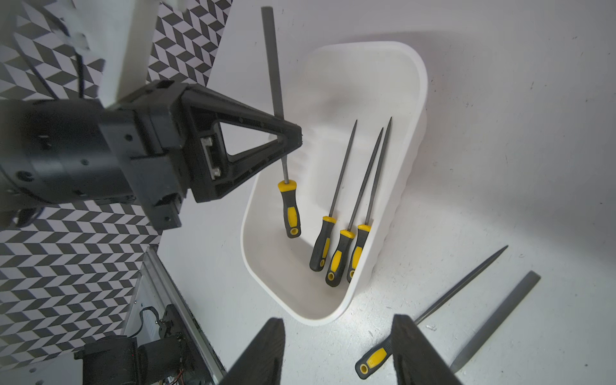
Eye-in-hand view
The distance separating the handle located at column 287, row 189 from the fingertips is 13 cm.
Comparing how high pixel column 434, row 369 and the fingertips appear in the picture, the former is lower.
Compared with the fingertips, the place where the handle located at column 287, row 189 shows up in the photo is higher.
